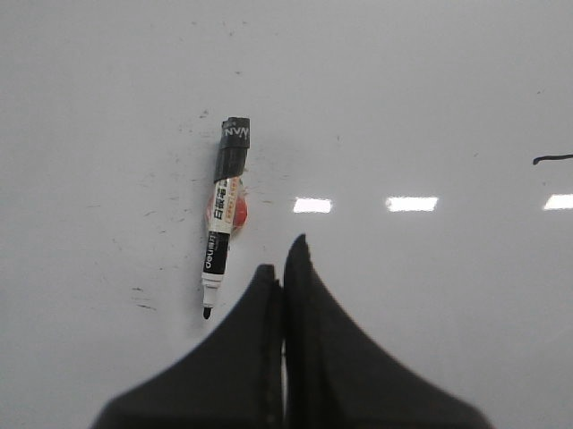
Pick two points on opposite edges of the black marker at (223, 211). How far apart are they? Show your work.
Real size ≈ 14.2 cm
Opposite edges: (208, 318), (238, 118)
Size in pixels = √((238 − 208)² + (318 − 118)²) = 202 px
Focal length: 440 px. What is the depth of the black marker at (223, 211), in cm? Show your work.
Depth = focal length × real size ÷ size in pixels = 440 × 14.2 ÷ 202 = 30.9 cm
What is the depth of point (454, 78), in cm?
35.0
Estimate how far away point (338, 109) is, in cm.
34.1
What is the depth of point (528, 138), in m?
0.348
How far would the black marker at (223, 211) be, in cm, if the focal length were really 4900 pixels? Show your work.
Depth = focal length × real size ÷ size in pixels = 4900 × 14.2 ÷ 202 = 344.5 cm
